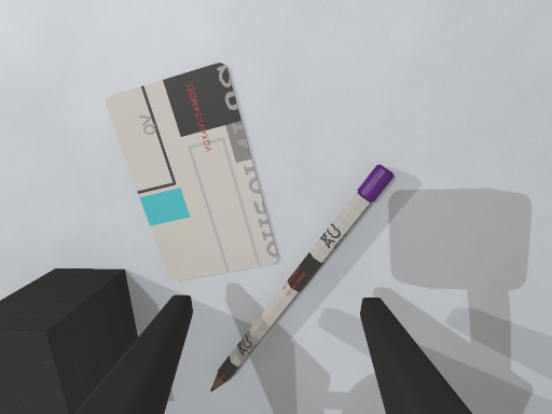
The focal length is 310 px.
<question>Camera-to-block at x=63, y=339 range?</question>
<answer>0.115 metres.</answer>
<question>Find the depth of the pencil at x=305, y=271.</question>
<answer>0.133 metres.</answer>
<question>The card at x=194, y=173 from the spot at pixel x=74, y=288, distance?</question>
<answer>0.072 metres.</answer>
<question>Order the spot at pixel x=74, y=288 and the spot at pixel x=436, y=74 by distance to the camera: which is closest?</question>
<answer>The spot at pixel x=436, y=74.</answer>
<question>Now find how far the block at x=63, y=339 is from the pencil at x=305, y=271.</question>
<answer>0.095 metres.</answer>
